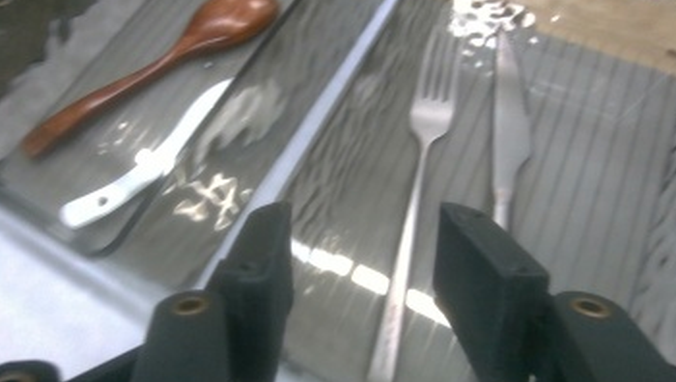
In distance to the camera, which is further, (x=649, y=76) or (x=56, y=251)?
(x=649, y=76)

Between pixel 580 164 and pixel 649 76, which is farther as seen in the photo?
pixel 649 76

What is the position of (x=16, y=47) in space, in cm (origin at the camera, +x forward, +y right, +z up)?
(28.1, -21.9, 9.8)

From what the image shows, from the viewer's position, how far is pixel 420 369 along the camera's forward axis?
19.2cm

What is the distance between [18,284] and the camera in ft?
0.712

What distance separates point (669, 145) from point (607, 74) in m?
0.053

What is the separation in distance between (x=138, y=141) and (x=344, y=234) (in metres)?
0.136

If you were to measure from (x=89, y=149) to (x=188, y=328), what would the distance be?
227 mm

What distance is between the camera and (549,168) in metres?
0.231

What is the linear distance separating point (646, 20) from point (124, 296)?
33.4cm

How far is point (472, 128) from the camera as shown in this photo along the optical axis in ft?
0.796

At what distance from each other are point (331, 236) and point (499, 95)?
0.127 meters

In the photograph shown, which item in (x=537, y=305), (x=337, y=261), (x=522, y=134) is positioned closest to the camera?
(x=537, y=305)

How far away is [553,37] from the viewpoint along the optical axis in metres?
0.267

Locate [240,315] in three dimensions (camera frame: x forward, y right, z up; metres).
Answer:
(0.071, -0.017, -0.022)

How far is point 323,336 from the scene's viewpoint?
199 mm

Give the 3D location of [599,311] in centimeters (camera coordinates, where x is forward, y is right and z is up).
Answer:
(6.6, 4.1, -1.9)

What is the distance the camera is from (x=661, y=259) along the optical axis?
0.636ft

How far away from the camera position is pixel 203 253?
212 mm

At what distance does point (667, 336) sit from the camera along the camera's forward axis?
167 mm

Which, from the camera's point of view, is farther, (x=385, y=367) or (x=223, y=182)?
(x=223, y=182)

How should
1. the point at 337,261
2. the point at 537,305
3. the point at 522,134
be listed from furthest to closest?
the point at 522,134
the point at 337,261
the point at 537,305
